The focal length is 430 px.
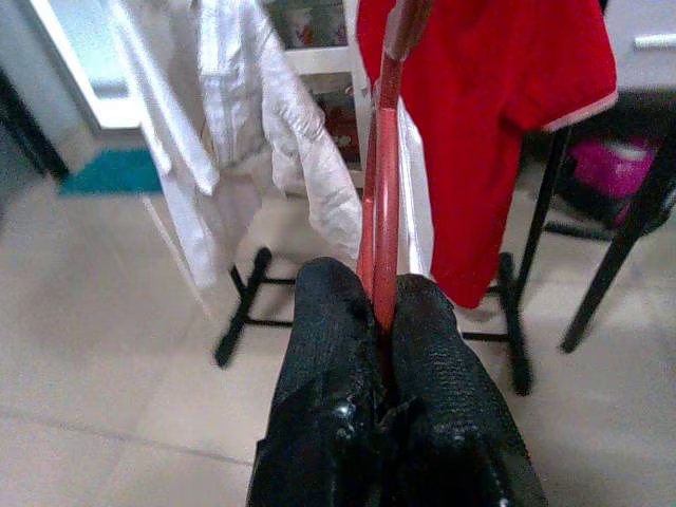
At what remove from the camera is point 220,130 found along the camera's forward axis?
62.6 centimetres

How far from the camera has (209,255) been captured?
2.483 feet

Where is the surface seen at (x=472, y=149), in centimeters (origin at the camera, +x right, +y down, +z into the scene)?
(18.7, -14.1, 59.9)

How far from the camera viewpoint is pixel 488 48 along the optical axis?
51.6 cm

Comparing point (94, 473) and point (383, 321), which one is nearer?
point (383, 321)

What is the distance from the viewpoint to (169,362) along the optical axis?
1.006 metres

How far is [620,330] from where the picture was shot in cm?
91.4

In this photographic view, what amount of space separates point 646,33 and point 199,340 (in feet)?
3.942

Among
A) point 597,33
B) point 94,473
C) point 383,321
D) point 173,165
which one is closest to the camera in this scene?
point 383,321

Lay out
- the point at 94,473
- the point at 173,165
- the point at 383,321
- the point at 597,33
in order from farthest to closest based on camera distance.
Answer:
1. the point at 94,473
2. the point at 173,165
3. the point at 597,33
4. the point at 383,321

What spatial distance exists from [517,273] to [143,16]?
93.6 centimetres

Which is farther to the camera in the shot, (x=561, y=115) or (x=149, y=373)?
(x=149, y=373)

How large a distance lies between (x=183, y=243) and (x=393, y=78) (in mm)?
703

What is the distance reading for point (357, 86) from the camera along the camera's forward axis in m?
1.092

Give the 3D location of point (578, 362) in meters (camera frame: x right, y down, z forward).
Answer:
(0.494, 0.233, 0.883)

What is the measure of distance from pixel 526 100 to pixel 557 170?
25.3 centimetres

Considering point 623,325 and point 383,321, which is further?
point 623,325

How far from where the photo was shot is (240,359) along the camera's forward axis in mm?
989

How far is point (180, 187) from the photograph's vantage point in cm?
65.7

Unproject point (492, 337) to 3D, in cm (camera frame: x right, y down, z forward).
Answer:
(33.3, 19.1, 93.1)

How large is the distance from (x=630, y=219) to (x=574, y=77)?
0.287 metres

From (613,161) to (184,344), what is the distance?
1145 millimetres

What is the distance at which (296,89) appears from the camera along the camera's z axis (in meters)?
0.546
